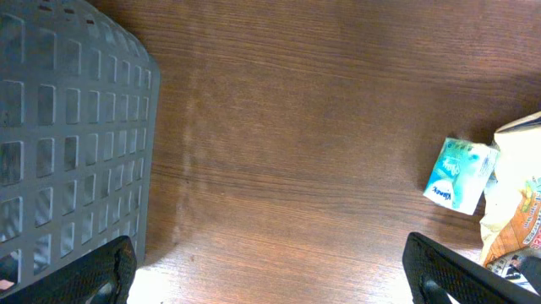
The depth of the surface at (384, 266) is 36 centimeters.
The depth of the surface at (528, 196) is 29 centimeters.
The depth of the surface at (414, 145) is 34 centimeters.
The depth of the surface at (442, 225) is 34 centimeters.
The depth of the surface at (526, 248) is 28 centimeters.
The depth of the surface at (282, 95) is 35 centimeters.
